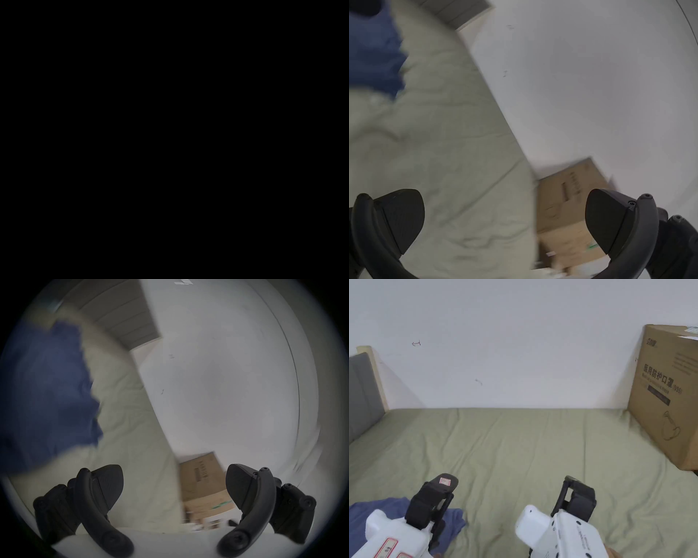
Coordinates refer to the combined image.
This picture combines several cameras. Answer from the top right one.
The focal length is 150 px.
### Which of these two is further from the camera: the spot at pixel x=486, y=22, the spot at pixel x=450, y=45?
spot at pixel x=486, y=22

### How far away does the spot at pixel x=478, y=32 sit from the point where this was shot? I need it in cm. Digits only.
95.3

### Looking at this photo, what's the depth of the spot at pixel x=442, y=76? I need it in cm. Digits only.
51.0

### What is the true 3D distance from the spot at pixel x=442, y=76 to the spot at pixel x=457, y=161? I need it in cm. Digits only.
37.3

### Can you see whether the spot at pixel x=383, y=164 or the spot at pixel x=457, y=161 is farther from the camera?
spot at pixel x=457, y=161

